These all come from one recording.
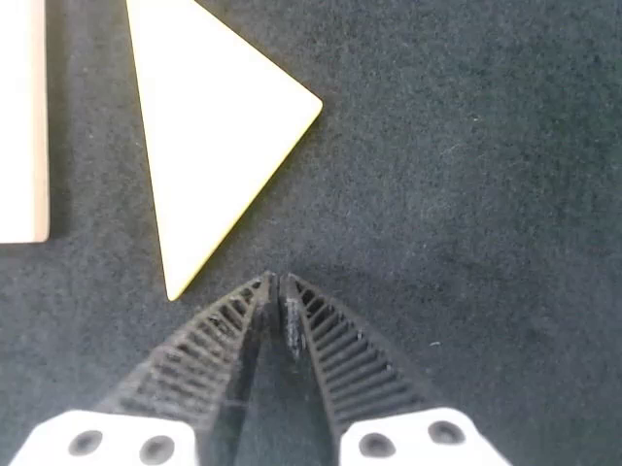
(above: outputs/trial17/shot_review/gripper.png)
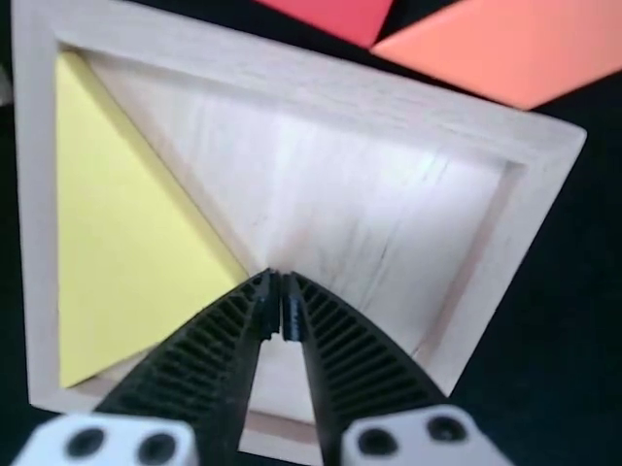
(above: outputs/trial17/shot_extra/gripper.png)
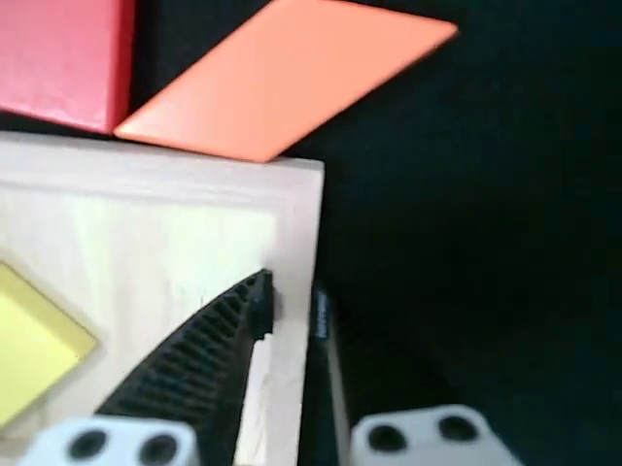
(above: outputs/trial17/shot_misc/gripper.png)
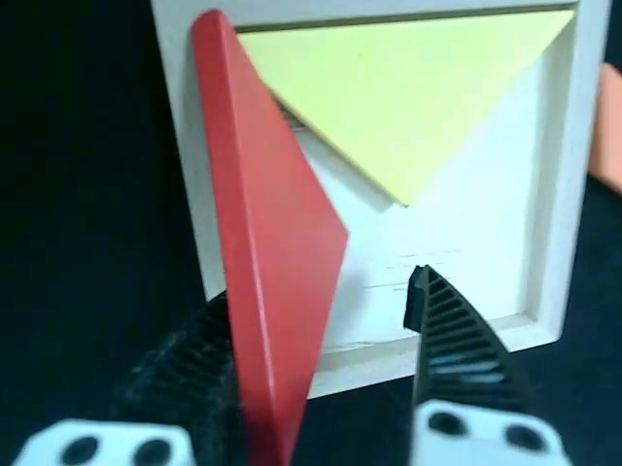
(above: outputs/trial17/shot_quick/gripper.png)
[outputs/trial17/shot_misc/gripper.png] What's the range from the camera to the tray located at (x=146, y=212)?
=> Approx. 11.8 cm.
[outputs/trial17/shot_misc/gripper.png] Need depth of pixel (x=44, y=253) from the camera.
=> Approx. 12.4 cm.
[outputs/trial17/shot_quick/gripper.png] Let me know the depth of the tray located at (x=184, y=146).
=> Approx. 11.6 cm.
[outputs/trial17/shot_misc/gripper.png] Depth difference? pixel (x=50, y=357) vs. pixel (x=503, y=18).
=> Approx. 3.8 cm.
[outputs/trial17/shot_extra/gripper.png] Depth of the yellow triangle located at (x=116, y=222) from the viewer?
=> Approx. 12.0 cm.
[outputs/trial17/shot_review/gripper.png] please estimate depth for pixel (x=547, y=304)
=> Approx. 15.4 cm.
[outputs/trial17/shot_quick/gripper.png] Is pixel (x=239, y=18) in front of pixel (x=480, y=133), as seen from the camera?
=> Yes.
